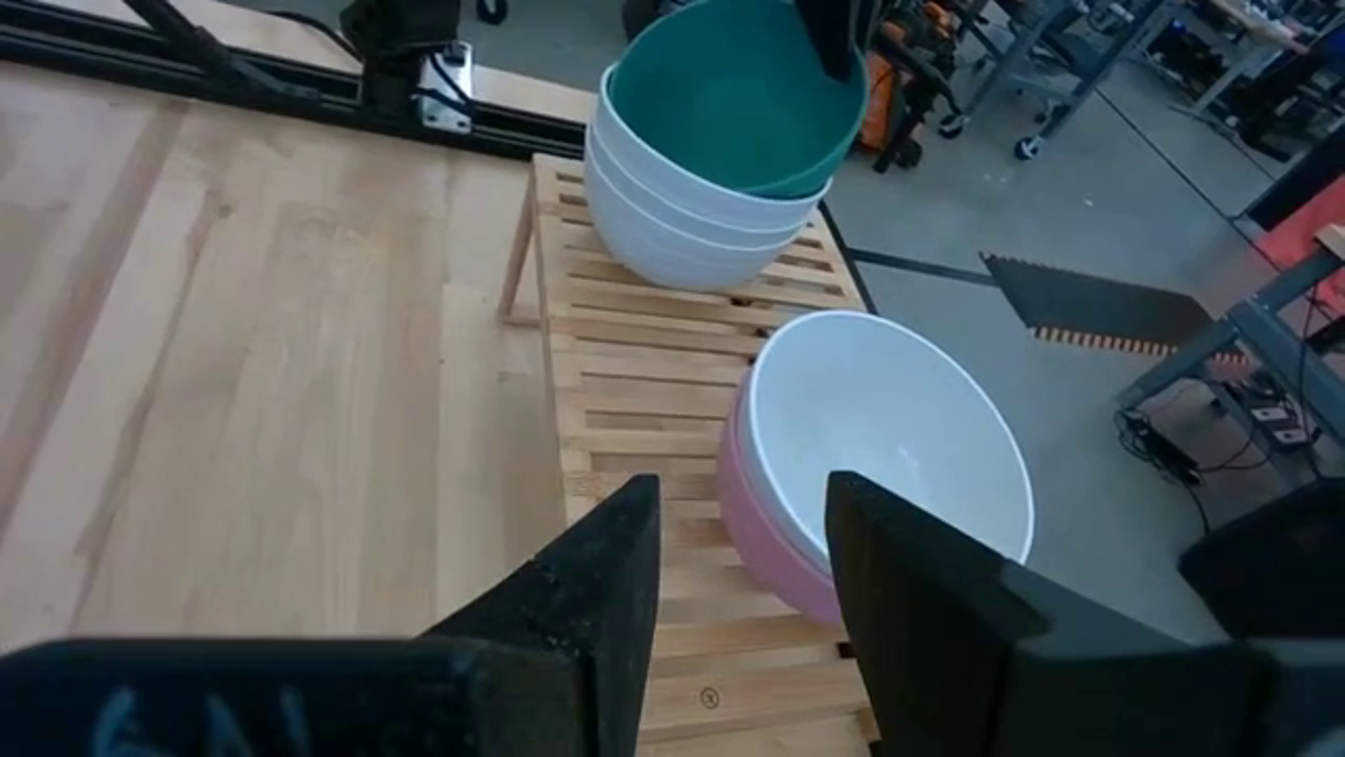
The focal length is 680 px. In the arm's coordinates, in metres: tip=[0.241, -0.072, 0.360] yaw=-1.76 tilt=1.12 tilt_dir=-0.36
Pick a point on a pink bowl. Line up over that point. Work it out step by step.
Pink bowl: pixel (782, 535)
Spot straight below the gripper: below the picture
Offset right in the picture ≈ 0.081 m
Offset up in the picture ≈ 0.078 m
Picture right, in the arm's axes = (cos(yaw), sin(yaw)) = (cos(-1.76), sin(-1.76)) = (-0.188, -0.982)
Picture up, in the arm's axes = (-sin(yaw), cos(yaw)) = (0.982, -0.188)
Move = offset right * picture right + offset up * picture up = 0.081 * (-0.188, -0.982) + 0.078 * (0.982, -0.188) = (0.061, -0.094) m
Goal = tip + move = (0.241, -0.072) + (0.061, -0.094) = (0.302, -0.166) m
Length of the move = sqrt(0.061^2 + (-0.094)^2) = 0.112 m
Lined up before moving (within 0.02 m)? 0.112 >= 0.02, so no
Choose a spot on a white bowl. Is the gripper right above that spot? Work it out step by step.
White bowl: pixel (684, 221)
Spot straight below the gripper: below the picture
Offset right in the picture ≈ 0.034 m
Offset up in the picture ≈ 0.248 m
Picture right, in the arm's axes = (cos(yaw), sin(yaw)) = (cos(-1.76), sin(-1.76)) = (-0.188, -0.982)
Picture up, in the arm's axes = (-sin(yaw), cos(yaw)) = (0.982, -0.188)
Move = offset right * picture right + offset up * picture up = 0.034 * (-0.188, -0.982) + 0.248 * (0.982, -0.188) = (0.237, -0.080) m
Goal = tip + move = (0.241, -0.072) + (0.237, -0.080) = (0.478, -0.152) m
Length of the move = sqrt(0.237^2 + (-0.080)^2) = 0.250 m
Lined up (within 0.02 m)? 0.250 >= 0.02, so no
